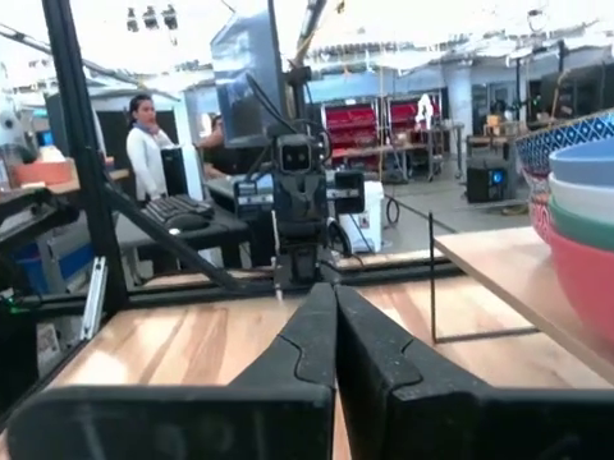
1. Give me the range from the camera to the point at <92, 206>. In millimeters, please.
It's about 740 mm away.
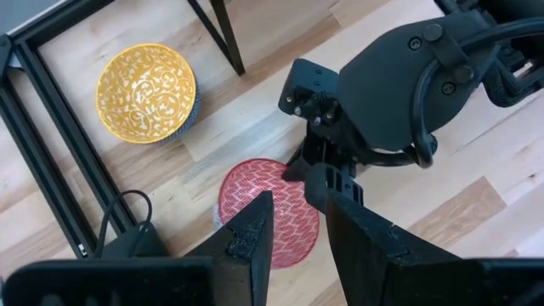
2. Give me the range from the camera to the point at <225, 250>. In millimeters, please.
It's about 61 mm away.
